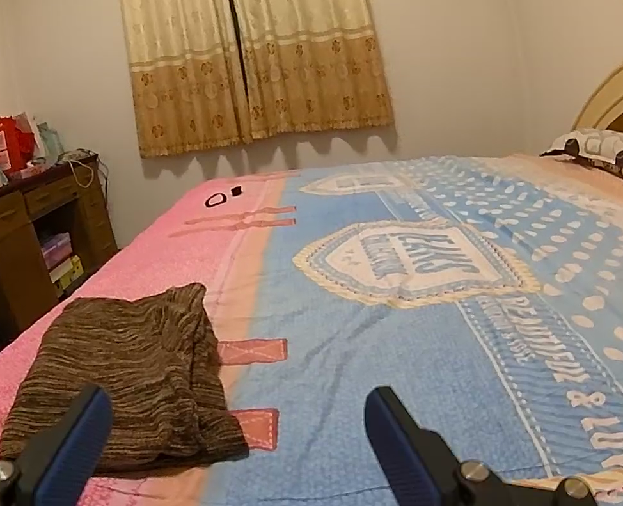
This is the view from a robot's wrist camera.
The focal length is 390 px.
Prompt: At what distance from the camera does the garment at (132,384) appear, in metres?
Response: 0.29 meters.

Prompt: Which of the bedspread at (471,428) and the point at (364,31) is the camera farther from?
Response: The point at (364,31).

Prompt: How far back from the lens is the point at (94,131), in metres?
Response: 2.12 meters.

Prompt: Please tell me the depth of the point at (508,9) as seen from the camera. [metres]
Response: 1.92 meters.

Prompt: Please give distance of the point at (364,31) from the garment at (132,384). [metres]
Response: 2.23 meters.

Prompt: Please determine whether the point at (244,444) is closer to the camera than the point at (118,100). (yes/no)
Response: Yes.

